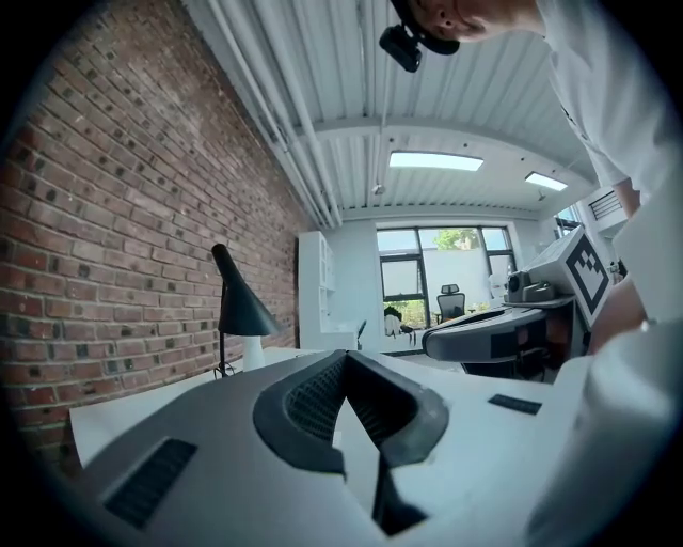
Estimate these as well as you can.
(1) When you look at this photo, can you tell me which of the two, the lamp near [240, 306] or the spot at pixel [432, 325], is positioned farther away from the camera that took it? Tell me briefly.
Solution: My answer is the spot at pixel [432, 325].
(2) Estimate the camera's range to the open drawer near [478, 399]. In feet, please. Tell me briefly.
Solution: I don't see the open drawer anywhere in the frame.
